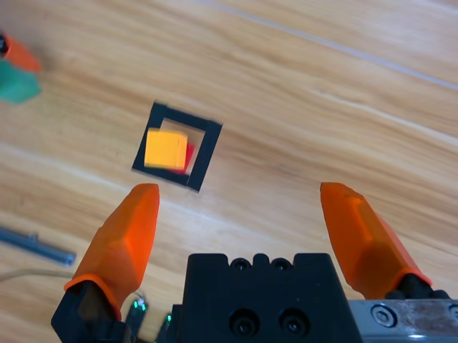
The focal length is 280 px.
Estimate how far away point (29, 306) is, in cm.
40.5
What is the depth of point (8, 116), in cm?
39.8
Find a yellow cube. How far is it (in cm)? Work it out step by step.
Position in the image: (166, 146)
Opposite edges: (146, 147), (185, 151)
Size in pixels = √((185 - 146)² + (151 - 147)²) = 39 px
Real size ≈ 4.5 cm
Distance from the camera = focal length · real size / size in pixels = 280 · 4.5 / 39 = 32.3 cm
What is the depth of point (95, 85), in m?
0.395
